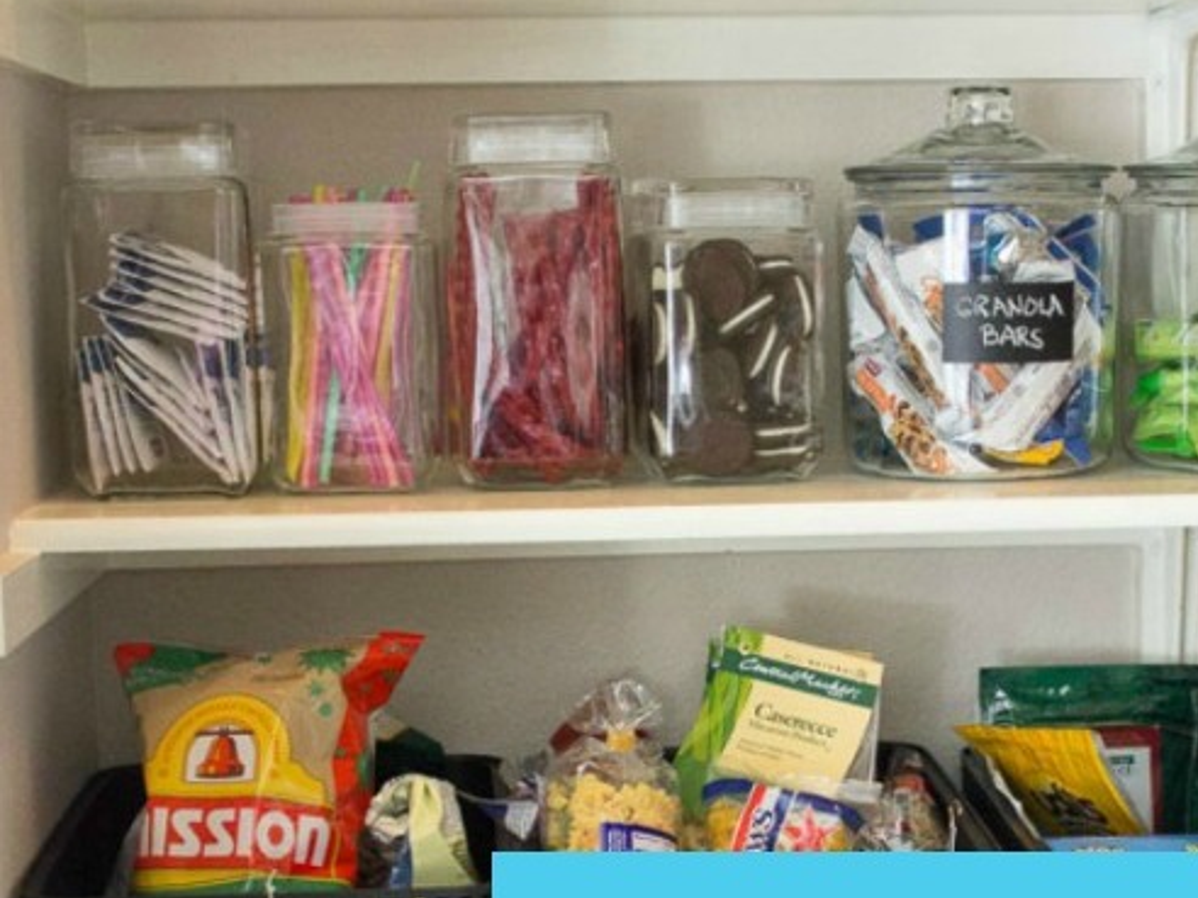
(1) So is the jar of candy @ column 977, row 302 further from the camera than 4m, would you say?
Solution: No
(2) Quick one: depth of the colorful packaged snack @ column 256, row 760 in meters?
Solution: 2.47
(3) What's the z-distance of the glass jar lid @ column 977, row 154 from the camera in meters?
Solution: 2.56
(4) Camera-to-point column 1174, row 40 range in meters?
Solution: 2.72
